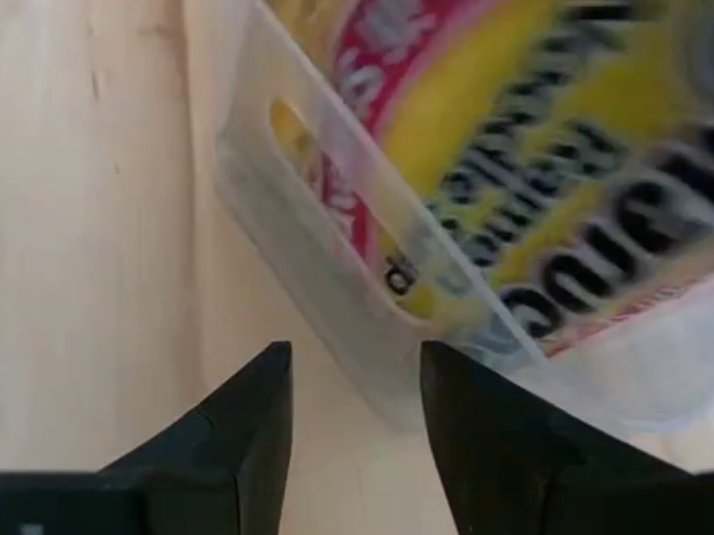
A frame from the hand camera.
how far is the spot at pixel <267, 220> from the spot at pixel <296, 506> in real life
~8.8cm

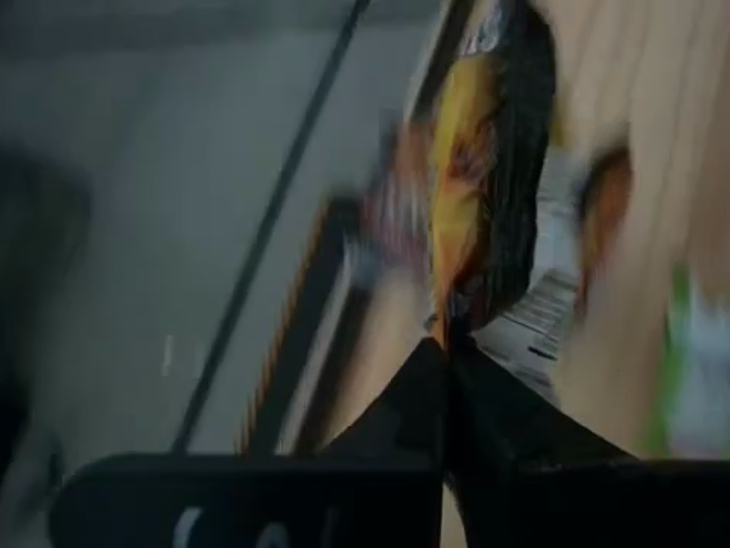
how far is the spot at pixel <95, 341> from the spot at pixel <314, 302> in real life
~181.0cm

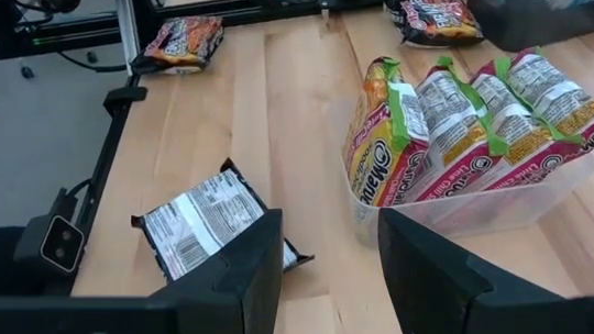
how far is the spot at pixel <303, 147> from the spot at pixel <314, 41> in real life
~23.3cm

